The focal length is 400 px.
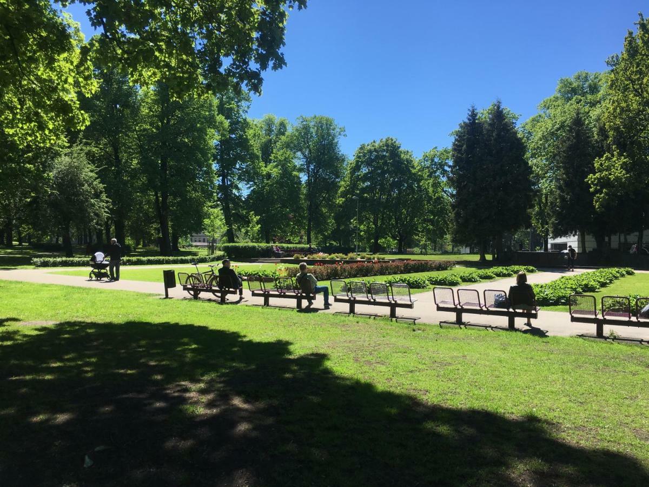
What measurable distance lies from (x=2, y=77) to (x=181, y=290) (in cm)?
936

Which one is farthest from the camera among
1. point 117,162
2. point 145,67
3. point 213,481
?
point 117,162

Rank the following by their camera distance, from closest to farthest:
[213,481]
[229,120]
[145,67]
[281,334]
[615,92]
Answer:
[213,481], [281,334], [145,67], [615,92], [229,120]

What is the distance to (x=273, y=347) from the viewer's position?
706 cm

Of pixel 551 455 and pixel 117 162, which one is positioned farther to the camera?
pixel 117 162

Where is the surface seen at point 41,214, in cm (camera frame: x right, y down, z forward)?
(-2302, -240, 3241)

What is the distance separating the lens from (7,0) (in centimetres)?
841

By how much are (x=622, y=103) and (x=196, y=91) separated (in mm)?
31708

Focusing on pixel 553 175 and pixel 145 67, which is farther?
pixel 553 175

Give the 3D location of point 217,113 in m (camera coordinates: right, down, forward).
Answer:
(-12.89, -15.69, 48.09)

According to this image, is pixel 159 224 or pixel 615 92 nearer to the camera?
pixel 615 92

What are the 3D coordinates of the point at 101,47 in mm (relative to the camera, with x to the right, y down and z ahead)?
(-4806, -4211, 8586)

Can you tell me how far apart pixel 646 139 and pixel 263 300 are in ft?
104

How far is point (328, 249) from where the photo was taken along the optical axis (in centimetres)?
5556

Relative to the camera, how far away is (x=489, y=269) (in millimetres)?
25344

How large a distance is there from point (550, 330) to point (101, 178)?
138ft

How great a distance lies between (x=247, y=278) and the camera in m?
14.7

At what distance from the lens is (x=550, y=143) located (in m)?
44.4

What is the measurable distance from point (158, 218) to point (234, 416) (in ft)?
151

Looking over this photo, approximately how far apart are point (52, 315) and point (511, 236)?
219 ft

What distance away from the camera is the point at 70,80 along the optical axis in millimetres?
11562

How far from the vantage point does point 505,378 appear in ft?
18.1

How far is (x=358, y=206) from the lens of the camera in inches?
2315
